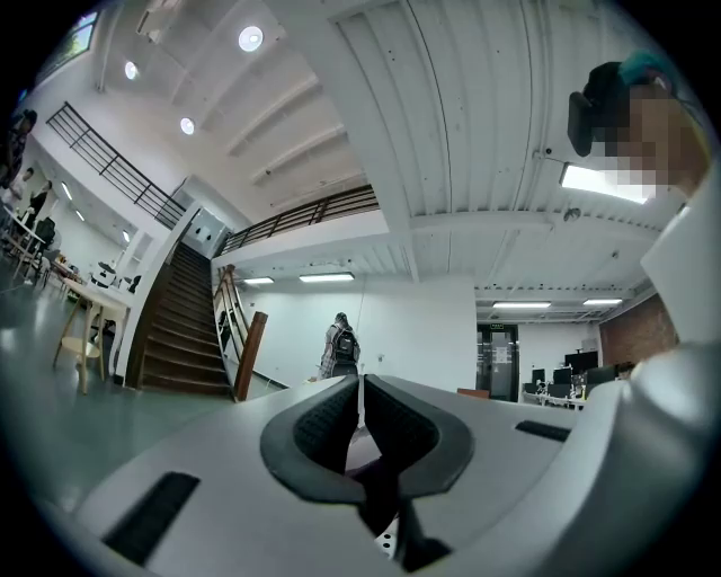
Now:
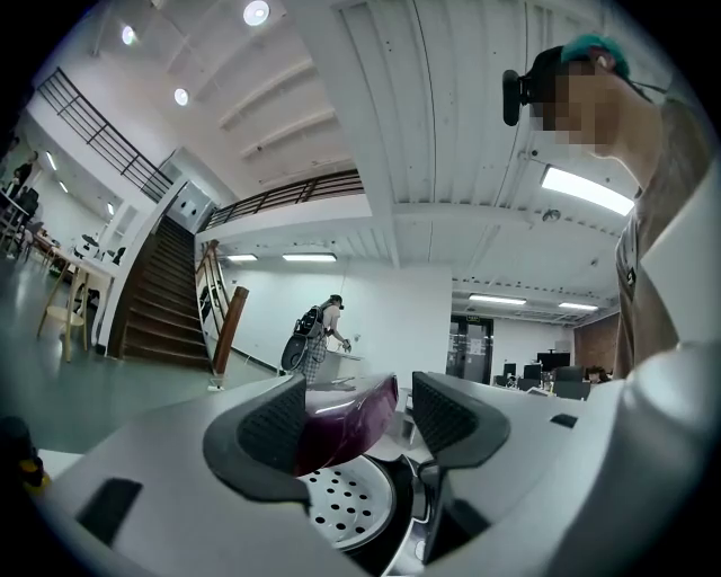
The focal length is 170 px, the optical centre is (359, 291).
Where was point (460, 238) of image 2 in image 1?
[479, 246]
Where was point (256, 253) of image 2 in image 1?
[272, 275]
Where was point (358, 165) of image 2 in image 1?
[371, 180]
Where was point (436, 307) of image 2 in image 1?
[458, 318]
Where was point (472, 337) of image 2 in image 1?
[497, 345]
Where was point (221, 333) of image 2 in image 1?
[241, 358]
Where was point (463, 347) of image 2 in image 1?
[489, 356]
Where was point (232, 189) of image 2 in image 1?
[245, 214]
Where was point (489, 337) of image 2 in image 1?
[514, 343]
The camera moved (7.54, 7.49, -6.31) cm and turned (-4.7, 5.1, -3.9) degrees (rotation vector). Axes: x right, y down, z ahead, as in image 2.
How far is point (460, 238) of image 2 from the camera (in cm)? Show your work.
Match in image 1: (479, 246)
Lens distortion: too large to triangulate
Depth: about 218.6 cm
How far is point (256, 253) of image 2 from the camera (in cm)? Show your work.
Match in image 1: (272, 275)
Lens distortion: too large to triangulate
Depth: about 402.1 cm
